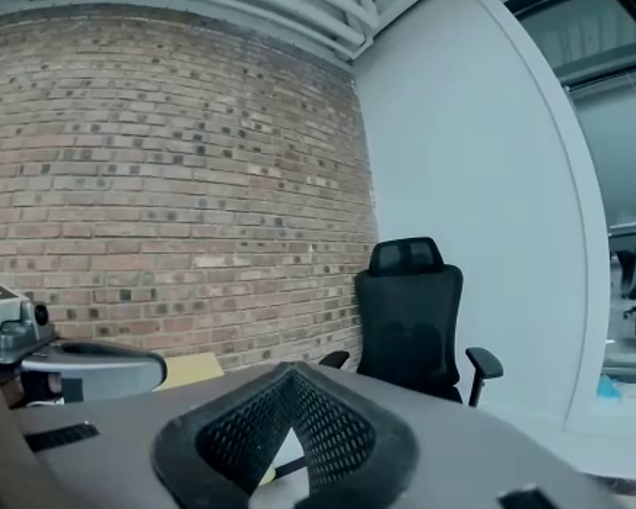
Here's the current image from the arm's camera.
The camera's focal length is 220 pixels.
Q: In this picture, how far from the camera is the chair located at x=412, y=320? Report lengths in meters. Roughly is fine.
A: Its depth is about 0.99 m.
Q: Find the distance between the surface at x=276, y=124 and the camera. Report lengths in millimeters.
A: About 1015 mm.
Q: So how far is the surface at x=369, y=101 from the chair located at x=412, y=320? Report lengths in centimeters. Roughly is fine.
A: Estimated: 145 cm.
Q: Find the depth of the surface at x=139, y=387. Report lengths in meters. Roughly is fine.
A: About 0.12 m.
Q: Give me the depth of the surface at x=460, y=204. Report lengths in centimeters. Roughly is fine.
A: That's 98 cm.
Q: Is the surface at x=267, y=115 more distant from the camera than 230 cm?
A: no
